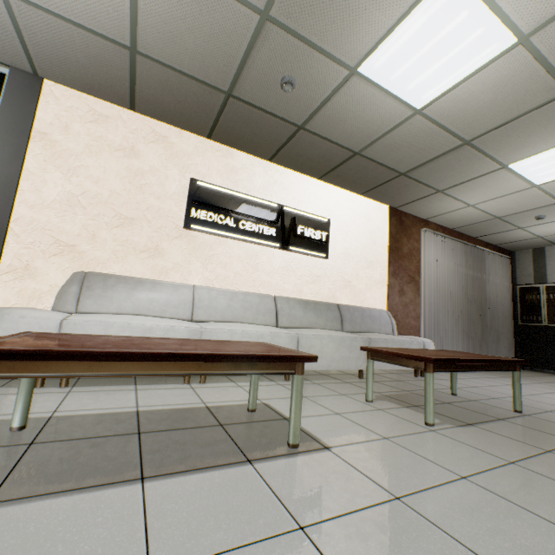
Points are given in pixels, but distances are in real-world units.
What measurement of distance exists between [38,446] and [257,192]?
3853 mm

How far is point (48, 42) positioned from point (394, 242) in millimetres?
5841

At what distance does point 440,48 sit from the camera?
2525 millimetres

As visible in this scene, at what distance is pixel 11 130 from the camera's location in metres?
3.06

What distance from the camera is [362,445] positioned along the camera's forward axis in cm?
174

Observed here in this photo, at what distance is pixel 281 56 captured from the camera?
2.74m

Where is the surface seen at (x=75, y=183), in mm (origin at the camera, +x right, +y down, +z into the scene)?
(-2416, -1122, 3311)

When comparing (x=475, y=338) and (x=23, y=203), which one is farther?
(x=475, y=338)

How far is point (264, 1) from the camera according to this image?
227 centimetres

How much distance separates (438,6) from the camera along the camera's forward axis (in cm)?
221

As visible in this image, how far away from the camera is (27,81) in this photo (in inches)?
125

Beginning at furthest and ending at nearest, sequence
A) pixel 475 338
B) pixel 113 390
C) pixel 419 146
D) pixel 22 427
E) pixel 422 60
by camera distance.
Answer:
pixel 475 338 > pixel 419 146 > pixel 422 60 > pixel 113 390 > pixel 22 427

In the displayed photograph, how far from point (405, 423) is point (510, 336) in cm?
737

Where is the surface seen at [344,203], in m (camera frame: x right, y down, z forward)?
(1.28, -1.41, 5.29)

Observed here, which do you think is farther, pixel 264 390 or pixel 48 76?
pixel 48 76

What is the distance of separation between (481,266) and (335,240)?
463 centimetres

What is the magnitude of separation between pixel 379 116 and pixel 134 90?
2975mm

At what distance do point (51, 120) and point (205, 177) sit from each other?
1.82m

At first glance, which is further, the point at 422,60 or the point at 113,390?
the point at 422,60

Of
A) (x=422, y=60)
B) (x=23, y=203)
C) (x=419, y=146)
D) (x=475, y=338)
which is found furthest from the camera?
(x=475, y=338)

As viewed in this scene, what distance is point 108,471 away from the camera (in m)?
1.24

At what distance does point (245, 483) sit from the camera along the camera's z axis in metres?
1.24

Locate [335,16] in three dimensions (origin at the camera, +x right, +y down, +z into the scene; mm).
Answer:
(485, -2201, 2336)
